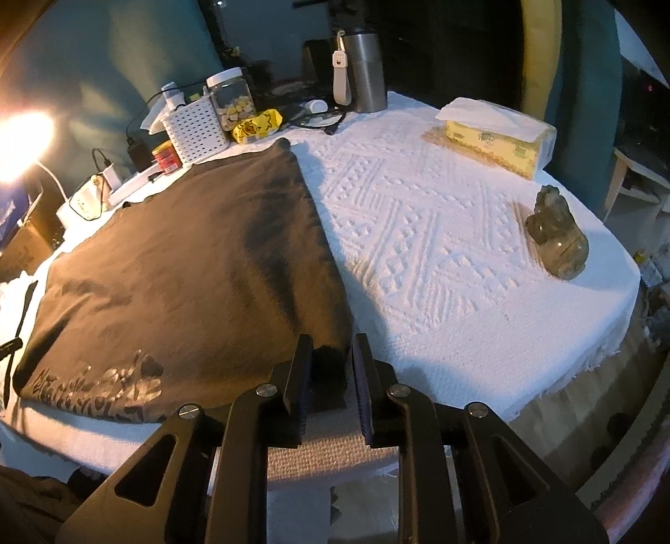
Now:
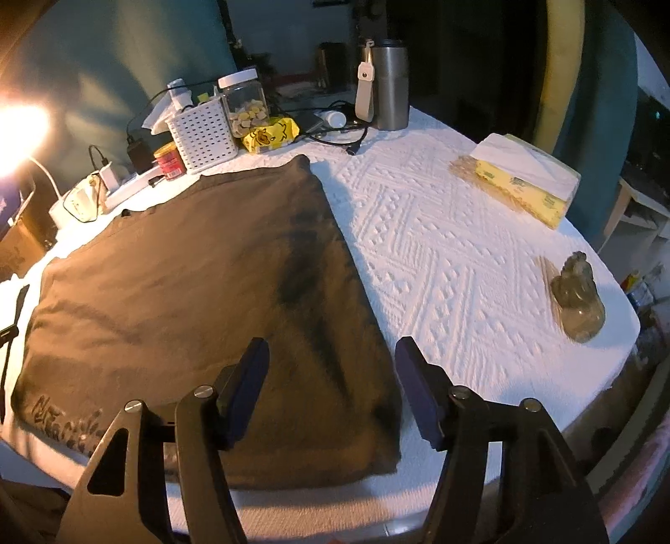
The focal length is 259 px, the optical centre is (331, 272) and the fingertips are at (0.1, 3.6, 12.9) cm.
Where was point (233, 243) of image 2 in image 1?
[215, 210]
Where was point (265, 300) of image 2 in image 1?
[234, 247]
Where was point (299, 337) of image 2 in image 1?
[257, 273]
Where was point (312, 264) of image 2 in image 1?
[280, 216]
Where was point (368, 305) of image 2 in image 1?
[326, 245]
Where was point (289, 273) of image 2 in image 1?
[258, 225]
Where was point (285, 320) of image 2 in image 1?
[247, 260]
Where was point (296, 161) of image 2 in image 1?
[277, 143]
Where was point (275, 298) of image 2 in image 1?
[242, 244]
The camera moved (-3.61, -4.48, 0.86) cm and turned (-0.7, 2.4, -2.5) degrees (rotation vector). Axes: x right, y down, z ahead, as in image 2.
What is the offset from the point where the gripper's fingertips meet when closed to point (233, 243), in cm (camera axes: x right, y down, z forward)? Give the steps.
Match in image 1: (215, 210)
Lens distortion: too large to triangulate
Depth by eye ≈ 22.4 cm
Right of the camera ≈ -9.0 cm
Down from the camera ≈ -2.7 cm
Offset = (right, down, depth) - fingertips = (-9.0, -2.7, 22.4) - (0.1, 3.6, 12.9) = (-9.1, -6.3, 9.5) cm
If I closed now, would that point be between the fingertips? no
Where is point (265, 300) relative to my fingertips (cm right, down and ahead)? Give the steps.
Match in image 1: (234, 247)
Lens distortion: small
Corrected for the turn = (234, 247) rotated by (0.7, -2.4, 2.5) degrees = (223, 239)
Shift in y = 239 - 300 = -61 px
Pixels from centre = 239 - 272 = -33 px
Depth = (focal length · move down - pixels from centre · move ahead) / shift = (259 · (-4.48) - (-33) · 0.86) / (-61) = (-1160.32 - (-28.38)) / (-61) = -1131.94 / (-61) = 18.6 cm
Right of the camera ≈ -4.9 cm
Down from the camera ≈ 2.0 cm
Offset = (right, down, depth) - fingertips = (-4.9, 2.0, 18.6) - (0.1, 3.6, 12.9) = (-5.0, -1.6, 5.7) cm
If I closed now, would that point be between the fingertips? no
